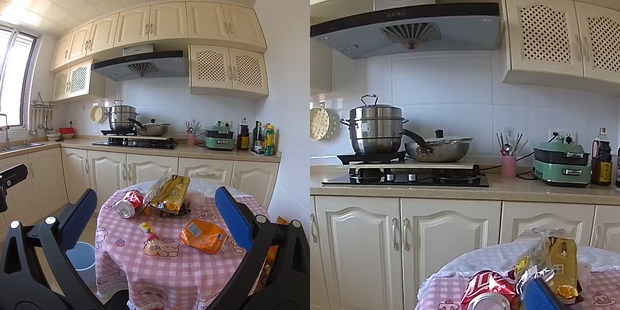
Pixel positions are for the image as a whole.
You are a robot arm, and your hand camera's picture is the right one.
depth to the surface at [402, 28] = 1.277 m
closer one (the surface at [482, 237], the can @ [489, 296]) = The can @ [489, 296]
estimated depth of the surface at [504, 250] = 0.691 m
the surface at [452, 193] distance from lens = 1.078 m
